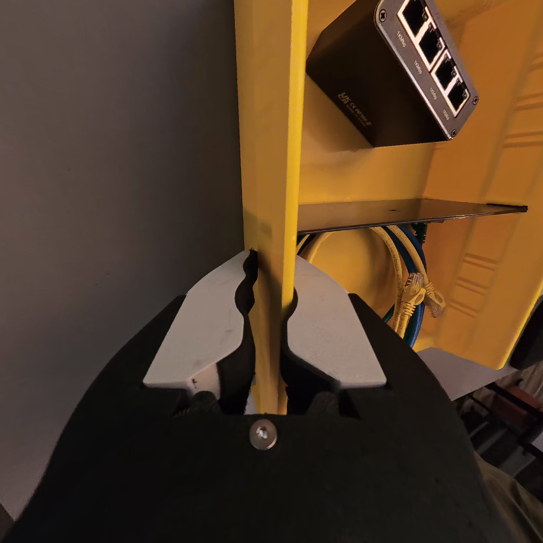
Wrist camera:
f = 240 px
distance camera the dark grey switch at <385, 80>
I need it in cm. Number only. 12.6
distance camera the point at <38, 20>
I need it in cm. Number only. 10.7
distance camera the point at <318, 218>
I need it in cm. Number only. 14.1
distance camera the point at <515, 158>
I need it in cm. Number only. 17.3
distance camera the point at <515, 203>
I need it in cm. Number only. 17.8
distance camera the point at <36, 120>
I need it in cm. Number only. 11.9
